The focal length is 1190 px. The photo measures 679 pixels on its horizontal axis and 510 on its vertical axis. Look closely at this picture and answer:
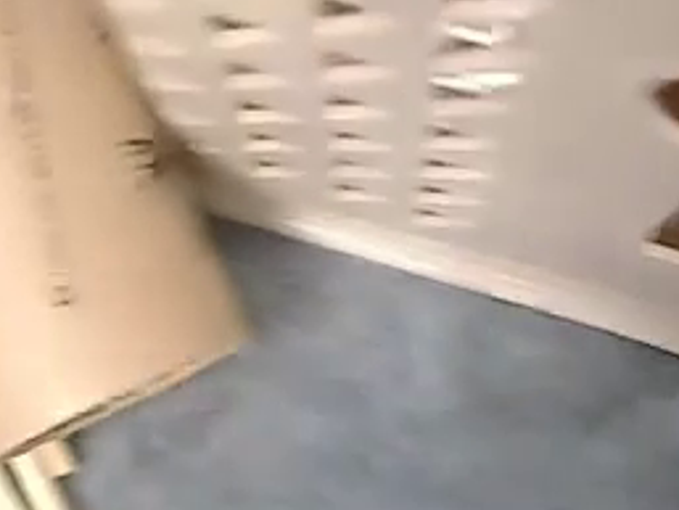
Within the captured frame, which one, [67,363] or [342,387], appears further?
[342,387]

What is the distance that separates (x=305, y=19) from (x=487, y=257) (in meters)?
0.096

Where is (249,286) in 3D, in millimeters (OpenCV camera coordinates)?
(-19, 7, 259)

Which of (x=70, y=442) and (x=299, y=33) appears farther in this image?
(x=70, y=442)

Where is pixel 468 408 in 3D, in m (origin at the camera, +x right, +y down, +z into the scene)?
(0.027, 0.032, 0.251)

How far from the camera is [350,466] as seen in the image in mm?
249

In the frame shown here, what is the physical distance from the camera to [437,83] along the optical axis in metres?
0.165

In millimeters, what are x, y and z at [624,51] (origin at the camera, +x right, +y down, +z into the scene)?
(32, -23, 136)

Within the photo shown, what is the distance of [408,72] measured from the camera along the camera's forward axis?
0.164m

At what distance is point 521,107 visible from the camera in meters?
0.163

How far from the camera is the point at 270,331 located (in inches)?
10.09

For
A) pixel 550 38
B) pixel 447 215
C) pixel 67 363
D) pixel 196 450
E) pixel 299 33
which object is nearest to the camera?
pixel 550 38

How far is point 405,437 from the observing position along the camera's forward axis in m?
0.250

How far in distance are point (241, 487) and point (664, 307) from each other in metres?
0.095

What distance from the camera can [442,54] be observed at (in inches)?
6.08

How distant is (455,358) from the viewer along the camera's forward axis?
254mm

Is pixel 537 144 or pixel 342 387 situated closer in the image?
pixel 537 144

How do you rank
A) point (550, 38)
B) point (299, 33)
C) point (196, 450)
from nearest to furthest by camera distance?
point (550, 38)
point (299, 33)
point (196, 450)

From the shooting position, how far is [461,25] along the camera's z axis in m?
0.145

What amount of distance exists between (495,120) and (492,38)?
0.026 m

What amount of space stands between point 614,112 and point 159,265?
3.43 inches

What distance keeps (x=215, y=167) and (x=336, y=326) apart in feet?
0.143
